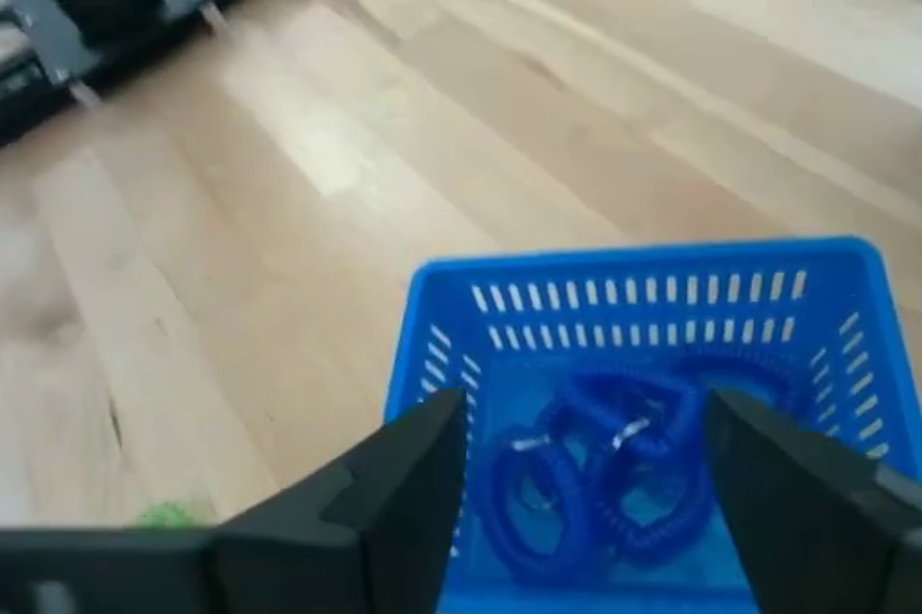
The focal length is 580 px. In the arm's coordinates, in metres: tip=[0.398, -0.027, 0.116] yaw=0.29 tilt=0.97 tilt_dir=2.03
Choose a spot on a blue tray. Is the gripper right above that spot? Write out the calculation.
Blue tray: pixel (521, 316)
Going straight down, the gripper lands at: (637, 537)
Gap right in the picture ≈ -0.035 m
Gap up in the picture ≈ 0.079 m
Picture right, in the arm's axes = (cos(yaw), sin(yaw)) = (cos(0.29), sin(0.29)) = (0.958, 0.286)
Picture up, in the arm's axes = (-sin(yaw), cos(yaw)) = (-0.286, 0.958)
Move = gap right * picture right + gap up * picture up = -0.035 * (0.958, 0.286) + 0.079 * (-0.286, 0.958) = (-0.056, 0.066) m
New position = tip + move = (0.398, -0.027) + (-0.056, 0.066) = (0.342, 0.039) m
Length of the move = sqrt((-0.056)^2 + 0.066^2) = 0.087 m
Lined up (within 0.02 m)? 0.087 >= 0.02, so no
